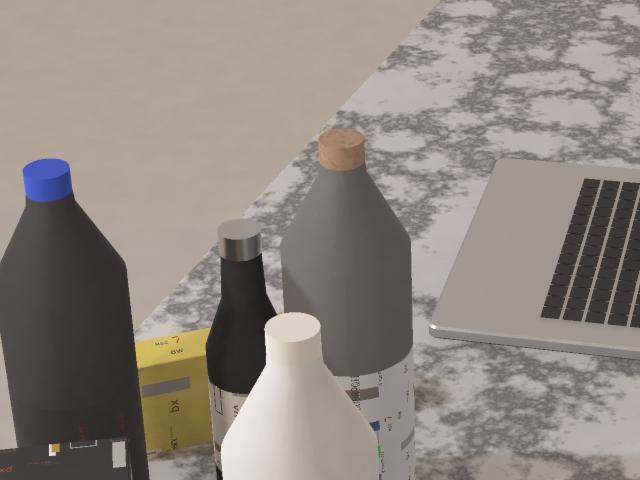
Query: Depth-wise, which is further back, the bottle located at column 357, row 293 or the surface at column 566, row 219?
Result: the surface at column 566, row 219
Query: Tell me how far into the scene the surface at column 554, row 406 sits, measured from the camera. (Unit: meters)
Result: approximately 1.42 m
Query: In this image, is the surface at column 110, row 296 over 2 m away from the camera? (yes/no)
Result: no
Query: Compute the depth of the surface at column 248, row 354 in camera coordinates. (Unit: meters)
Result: approximately 1.24 m
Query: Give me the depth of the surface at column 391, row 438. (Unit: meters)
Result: approximately 1.23 m
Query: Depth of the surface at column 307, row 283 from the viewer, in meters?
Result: approximately 1.17 m
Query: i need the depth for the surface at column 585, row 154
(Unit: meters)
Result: approximately 1.81 m
